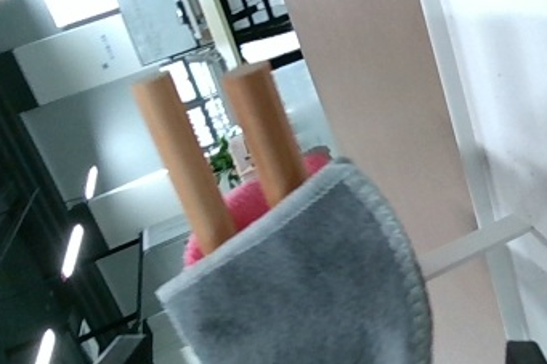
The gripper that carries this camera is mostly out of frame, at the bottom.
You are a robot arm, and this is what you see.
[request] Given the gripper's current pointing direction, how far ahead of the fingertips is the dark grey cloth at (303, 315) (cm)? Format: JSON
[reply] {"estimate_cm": 2.2}
